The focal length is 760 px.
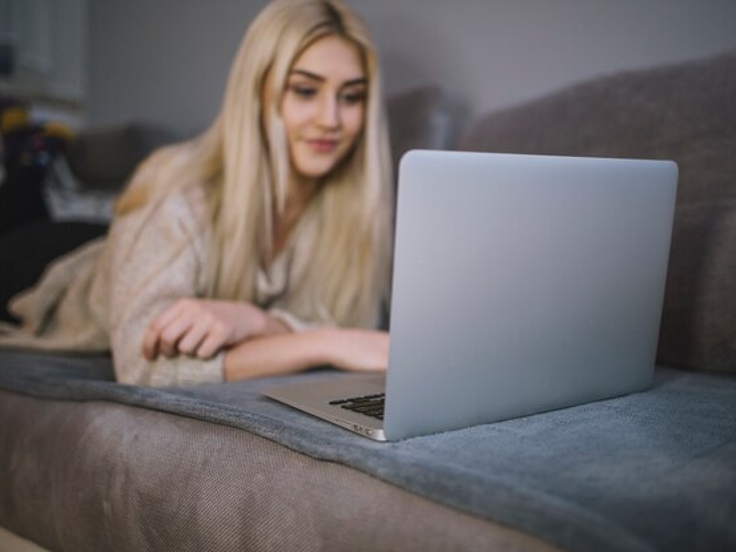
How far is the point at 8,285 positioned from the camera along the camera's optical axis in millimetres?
1542

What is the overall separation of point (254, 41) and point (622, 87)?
583 mm

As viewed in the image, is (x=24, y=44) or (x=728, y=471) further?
(x=24, y=44)

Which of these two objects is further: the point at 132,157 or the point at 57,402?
the point at 132,157

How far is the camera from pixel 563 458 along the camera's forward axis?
1.92 feet

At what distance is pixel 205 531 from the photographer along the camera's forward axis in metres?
0.68

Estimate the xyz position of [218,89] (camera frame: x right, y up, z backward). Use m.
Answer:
(-0.46, 0.58, -2.35)

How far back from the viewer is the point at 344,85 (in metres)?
1.26

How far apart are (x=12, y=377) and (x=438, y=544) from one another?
72 centimetres

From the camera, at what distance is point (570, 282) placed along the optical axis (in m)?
0.71

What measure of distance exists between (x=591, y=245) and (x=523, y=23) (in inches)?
38.1

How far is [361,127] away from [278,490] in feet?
2.74

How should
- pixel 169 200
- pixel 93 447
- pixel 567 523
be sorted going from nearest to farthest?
1. pixel 567 523
2. pixel 93 447
3. pixel 169 200

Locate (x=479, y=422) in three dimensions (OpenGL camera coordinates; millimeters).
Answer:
(100, -131, -677)

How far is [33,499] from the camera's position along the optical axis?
0.88m

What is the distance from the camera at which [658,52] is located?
1.35 meters

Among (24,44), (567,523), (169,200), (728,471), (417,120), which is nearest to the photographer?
(567,523)

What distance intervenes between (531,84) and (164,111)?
1.52 metres

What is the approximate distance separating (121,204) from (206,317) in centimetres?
37

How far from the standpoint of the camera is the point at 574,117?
115 centimetres

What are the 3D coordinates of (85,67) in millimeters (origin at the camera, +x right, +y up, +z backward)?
(-1165, 863, -3134)

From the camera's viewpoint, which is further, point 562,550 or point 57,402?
point 57,402

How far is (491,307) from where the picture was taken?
2.13 feet
